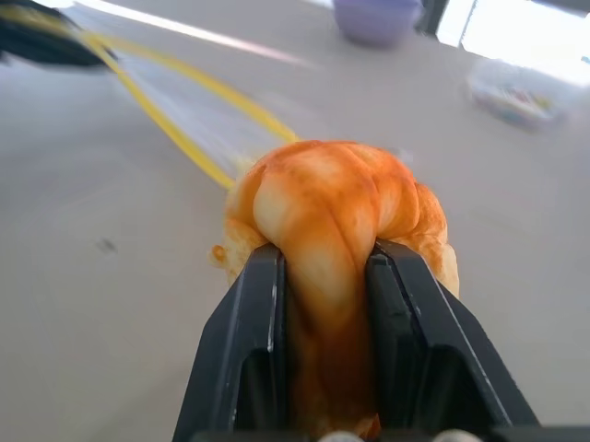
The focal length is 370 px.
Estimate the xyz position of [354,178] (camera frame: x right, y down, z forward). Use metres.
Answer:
(0.014, -0.010, 0.080)

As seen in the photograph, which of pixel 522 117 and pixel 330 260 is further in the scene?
pixel 522 117

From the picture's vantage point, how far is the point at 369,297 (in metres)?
0.072

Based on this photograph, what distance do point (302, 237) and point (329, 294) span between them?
12 millimetres

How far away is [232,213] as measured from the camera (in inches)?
3.83

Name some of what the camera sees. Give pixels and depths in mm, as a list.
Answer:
- orange snack (337, 215): 72 mm

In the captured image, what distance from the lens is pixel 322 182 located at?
7.7cm

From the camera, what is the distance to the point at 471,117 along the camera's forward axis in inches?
16.08

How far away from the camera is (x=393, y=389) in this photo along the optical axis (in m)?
0.062

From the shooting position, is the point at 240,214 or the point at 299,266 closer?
the point at 299,266

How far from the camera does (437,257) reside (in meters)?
0.095

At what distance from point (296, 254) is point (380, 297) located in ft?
0.061

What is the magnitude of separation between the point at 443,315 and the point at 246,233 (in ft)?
0.160

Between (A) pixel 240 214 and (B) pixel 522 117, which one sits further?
(B) pixel 522 117

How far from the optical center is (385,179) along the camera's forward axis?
9.0 cm

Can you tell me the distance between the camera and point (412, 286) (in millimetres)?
66

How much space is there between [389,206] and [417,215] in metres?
0.014

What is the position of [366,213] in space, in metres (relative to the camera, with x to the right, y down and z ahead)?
(0.016, -0.002, 0.077)
